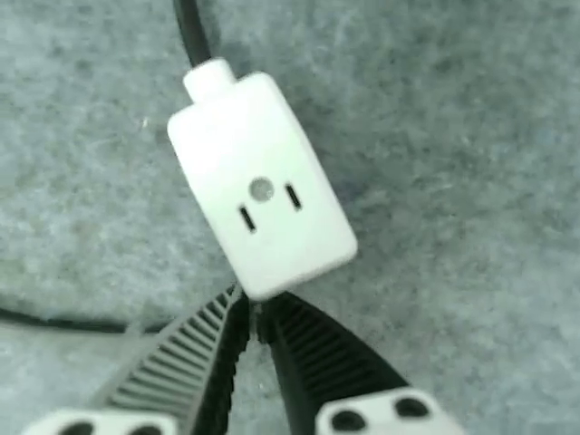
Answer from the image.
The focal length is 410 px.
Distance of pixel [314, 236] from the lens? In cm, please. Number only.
9.4

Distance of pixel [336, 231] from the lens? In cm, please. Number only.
9.3

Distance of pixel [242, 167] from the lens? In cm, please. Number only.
9.2

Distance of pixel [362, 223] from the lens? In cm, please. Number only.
13.5

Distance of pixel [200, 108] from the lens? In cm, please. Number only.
9.2

